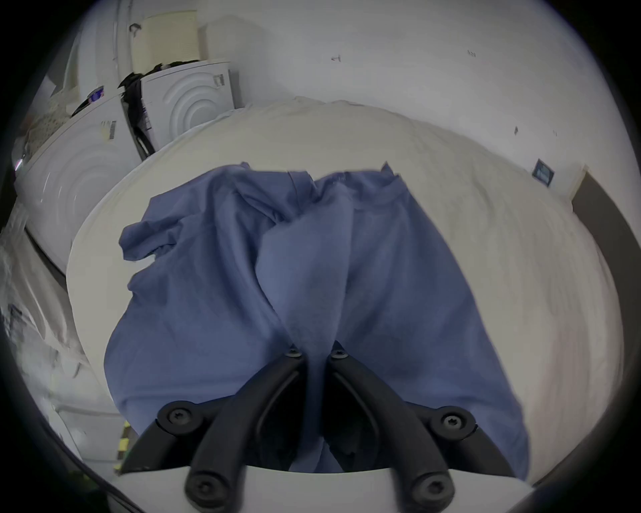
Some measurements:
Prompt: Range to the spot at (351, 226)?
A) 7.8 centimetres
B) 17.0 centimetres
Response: B)

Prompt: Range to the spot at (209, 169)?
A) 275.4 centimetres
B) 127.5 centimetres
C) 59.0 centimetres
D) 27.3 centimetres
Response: D)

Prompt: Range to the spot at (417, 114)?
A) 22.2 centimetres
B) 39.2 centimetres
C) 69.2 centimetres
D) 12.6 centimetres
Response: C)

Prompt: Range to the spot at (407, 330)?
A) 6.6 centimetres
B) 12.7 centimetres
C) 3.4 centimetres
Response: B)

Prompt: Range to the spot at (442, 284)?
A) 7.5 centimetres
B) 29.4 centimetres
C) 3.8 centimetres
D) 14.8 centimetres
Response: D)

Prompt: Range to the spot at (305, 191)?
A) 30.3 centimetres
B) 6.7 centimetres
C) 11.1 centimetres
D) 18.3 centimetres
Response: D)

